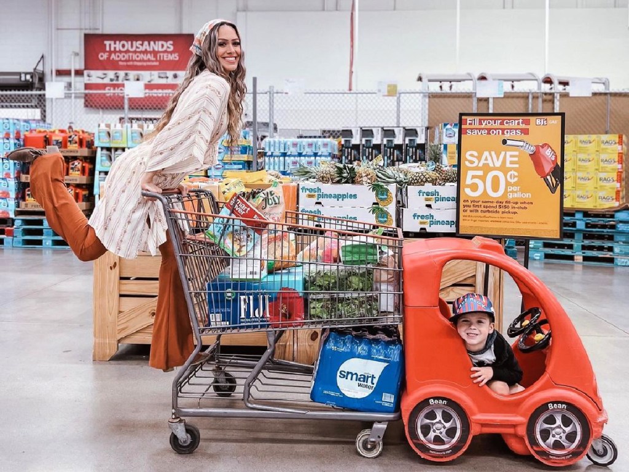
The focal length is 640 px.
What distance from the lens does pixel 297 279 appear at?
2.53 m

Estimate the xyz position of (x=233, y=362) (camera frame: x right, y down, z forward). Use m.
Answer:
(-0.38, 0.59, 2.95)

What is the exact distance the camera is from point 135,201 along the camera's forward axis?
2.66m

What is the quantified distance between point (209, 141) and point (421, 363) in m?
1.26

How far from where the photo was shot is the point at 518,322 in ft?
9.39

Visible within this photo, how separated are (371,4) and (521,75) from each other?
19.0 ft

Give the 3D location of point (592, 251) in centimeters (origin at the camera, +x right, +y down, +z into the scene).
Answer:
(378, 20, 866)

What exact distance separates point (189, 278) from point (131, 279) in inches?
57.5

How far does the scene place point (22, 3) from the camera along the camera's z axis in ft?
49.5

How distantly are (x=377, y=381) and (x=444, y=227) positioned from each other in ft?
5.22

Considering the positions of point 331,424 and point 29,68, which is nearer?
point 331,424

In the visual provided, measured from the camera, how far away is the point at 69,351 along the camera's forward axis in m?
4.02

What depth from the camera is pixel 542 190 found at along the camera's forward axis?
11.0ft

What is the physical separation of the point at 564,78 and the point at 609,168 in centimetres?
175

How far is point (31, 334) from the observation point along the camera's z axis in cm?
445

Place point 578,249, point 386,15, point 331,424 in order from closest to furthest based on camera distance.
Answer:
point 331,424
point 578,249
point 386,15

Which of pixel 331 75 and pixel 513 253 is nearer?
pixel 513 253

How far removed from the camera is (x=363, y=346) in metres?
2.54

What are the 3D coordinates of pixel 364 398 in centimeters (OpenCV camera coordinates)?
(20, 64, 251)

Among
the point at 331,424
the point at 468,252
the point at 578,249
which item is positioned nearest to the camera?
the point at 468,252

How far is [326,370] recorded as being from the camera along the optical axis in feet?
8.41

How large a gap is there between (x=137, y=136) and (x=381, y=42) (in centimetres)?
689

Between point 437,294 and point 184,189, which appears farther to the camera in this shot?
point 184,189
